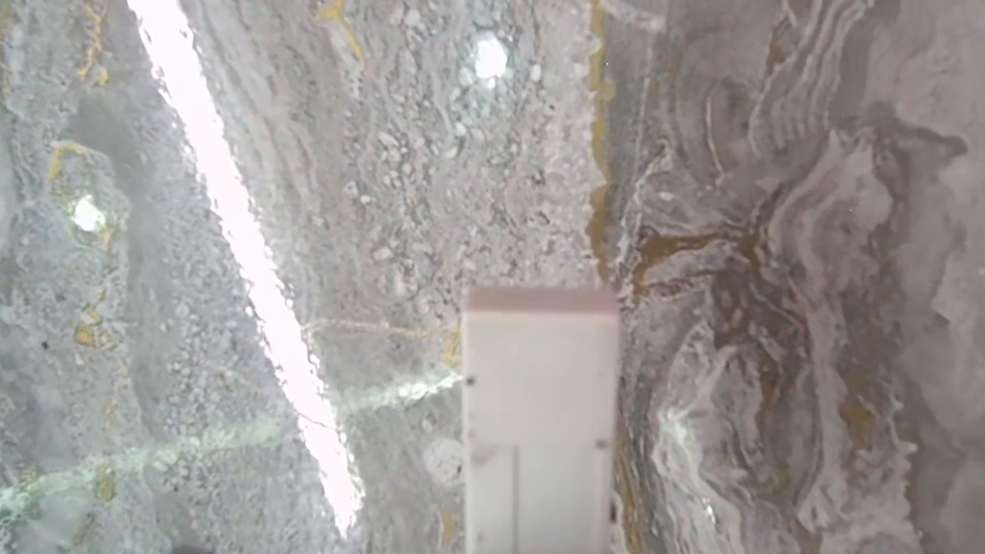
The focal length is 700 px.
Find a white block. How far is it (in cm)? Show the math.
Position in the image: (538, 333)
Edge pixels: (466, 498), (610, 498)
Apparent span = 610 − 466 = 144 px
True span ≈ 1.9 cm
Depth = focal length × true span ÷ apparent span = 700 × 1.9 ÷ 144 = 9.2 cm
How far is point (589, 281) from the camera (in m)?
0.138
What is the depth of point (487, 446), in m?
0.092
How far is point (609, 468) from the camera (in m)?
0.091
